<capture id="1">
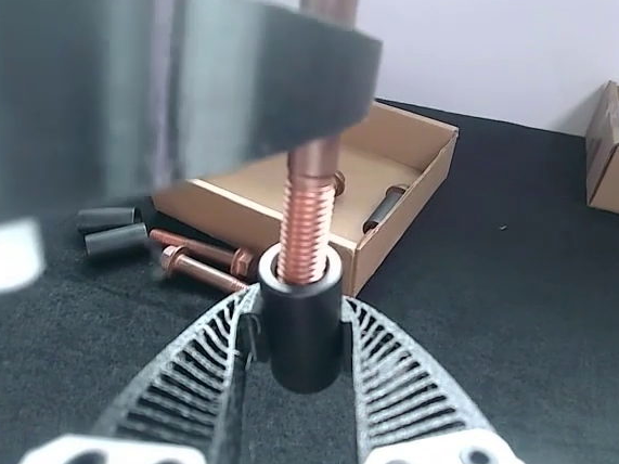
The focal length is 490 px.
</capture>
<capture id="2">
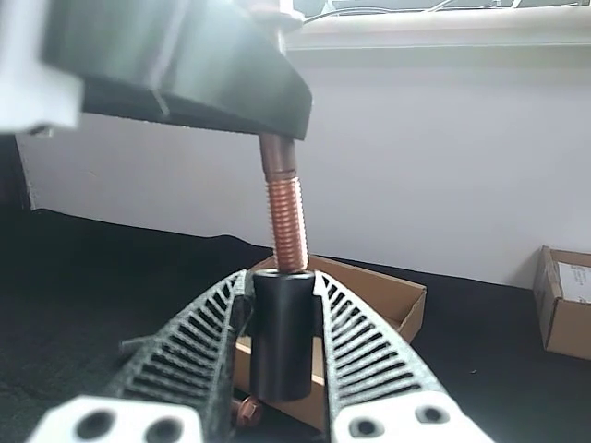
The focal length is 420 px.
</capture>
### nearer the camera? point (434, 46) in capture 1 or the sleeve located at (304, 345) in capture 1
The sleeve located at (304, 345) in capture 1.

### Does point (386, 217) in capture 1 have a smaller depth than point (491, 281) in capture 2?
Yes.

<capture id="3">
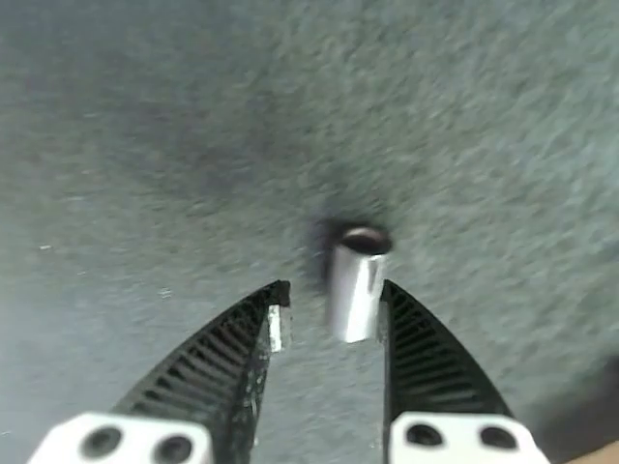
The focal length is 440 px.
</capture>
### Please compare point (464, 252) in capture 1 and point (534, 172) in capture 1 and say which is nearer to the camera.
Point (464, 252) in capture 1.

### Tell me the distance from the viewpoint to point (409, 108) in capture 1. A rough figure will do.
474mm.

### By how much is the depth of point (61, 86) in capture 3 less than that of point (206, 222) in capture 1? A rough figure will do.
166mm.

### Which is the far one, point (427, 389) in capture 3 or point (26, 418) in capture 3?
Point (26, 418) in capture 3.

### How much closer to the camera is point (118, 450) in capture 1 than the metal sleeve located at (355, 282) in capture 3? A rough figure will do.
69mm.

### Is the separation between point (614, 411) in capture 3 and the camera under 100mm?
No.

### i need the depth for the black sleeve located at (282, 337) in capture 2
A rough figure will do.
124mm.

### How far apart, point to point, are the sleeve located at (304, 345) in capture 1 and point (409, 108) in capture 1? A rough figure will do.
397mm.

